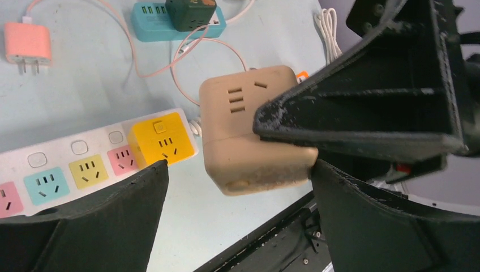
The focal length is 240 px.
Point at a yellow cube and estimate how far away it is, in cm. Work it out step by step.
Location: (161, 139)
Edge pixels: (153, 118), (168, 164)
Apparent size = √((168 − 153)² + (164 − 118)²) = 48 px
True size ≈ 5.9 cm
Depth = focal length × true size / apparent size = 240 × 5.9 / 48 = 29.5 cm
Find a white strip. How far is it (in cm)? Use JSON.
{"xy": [73, 148], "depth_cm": 28.9}
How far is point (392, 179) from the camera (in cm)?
14.4
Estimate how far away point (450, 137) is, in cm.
9.0
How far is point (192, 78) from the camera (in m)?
0.427
